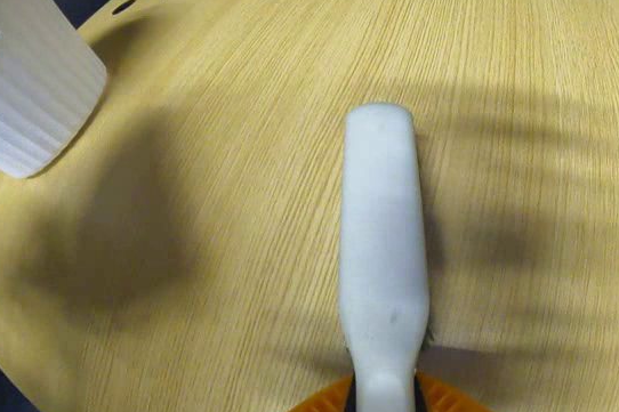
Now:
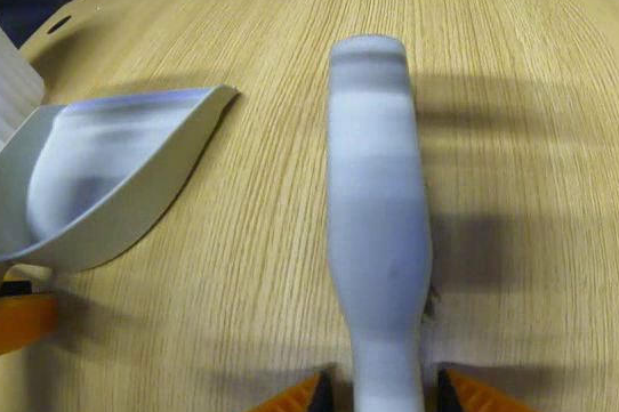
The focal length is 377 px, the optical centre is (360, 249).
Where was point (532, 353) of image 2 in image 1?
[537, 333]
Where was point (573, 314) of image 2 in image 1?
[574, 304]
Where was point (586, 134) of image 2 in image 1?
[598, 155]
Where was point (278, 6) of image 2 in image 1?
[336, 20]
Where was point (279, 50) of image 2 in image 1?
[338, 63]
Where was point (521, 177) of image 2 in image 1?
[539, 188]
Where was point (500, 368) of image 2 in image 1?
[510, 343]
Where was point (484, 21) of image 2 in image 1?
[520, 49]
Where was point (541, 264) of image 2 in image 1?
[550, 260]
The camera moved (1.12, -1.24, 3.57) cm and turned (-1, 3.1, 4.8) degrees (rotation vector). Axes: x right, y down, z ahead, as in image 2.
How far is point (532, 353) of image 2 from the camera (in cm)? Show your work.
Match in image 1: (537, 333)
Lens distortion: too large to triangulate
Depth by eye ≈ 14.4 cm
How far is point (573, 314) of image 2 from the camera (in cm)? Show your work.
Match in image 1: (574, 304)
Lens distortion: too large to triangulate
Depth by eye ≈ 14.7 cm
